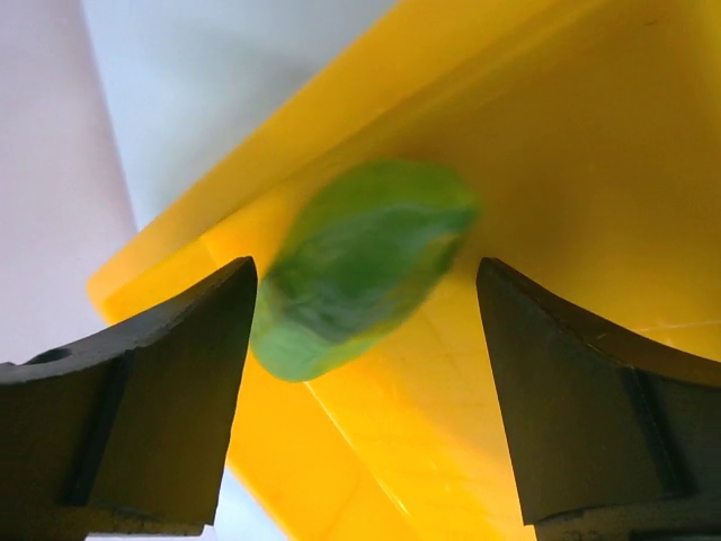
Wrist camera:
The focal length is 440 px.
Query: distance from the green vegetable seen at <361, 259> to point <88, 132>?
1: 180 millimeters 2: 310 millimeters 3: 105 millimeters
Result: 1
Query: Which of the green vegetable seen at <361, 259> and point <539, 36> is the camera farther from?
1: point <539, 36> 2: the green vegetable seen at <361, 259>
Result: 2
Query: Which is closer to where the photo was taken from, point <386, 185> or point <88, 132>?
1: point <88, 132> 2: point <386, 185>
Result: 2
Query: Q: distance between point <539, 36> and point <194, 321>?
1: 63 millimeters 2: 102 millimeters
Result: 2
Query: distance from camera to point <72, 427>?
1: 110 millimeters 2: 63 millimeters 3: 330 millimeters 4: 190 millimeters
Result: 2
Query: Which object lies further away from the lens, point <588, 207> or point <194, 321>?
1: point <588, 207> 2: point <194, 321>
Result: 1
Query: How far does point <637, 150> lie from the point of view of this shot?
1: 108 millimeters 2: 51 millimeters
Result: 1
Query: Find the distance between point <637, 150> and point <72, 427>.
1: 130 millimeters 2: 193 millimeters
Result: 1
